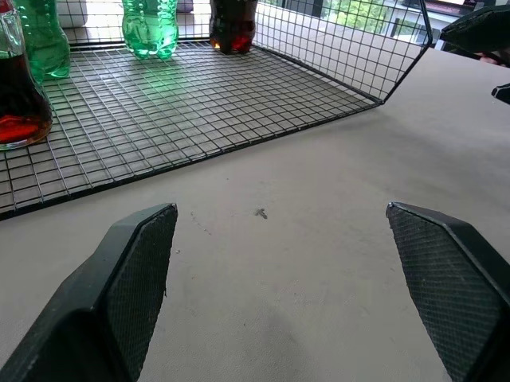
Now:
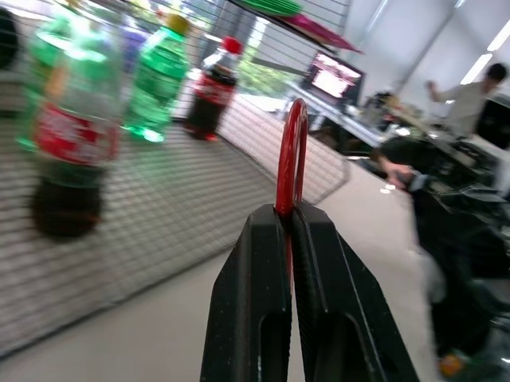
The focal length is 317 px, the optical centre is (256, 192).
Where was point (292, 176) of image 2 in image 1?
moved
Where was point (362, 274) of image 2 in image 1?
on the gripper
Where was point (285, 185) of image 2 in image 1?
moved
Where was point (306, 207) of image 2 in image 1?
on the gripper
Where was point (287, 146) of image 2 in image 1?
moved
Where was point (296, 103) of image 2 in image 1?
moved
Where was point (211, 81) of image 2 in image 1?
out of view
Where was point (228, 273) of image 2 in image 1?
on the gripper
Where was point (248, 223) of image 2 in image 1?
on the gripper
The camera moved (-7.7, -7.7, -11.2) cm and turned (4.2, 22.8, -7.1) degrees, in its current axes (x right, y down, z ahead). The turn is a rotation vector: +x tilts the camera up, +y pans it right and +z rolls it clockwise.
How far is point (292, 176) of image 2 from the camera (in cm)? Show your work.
In image 1: it moved, so can't triangulate
Depth ≈ 9.1 cm
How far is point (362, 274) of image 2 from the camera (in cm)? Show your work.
In image 1: it moves with the camera, so can't triangulate
Depth ≈ 6.7 cm
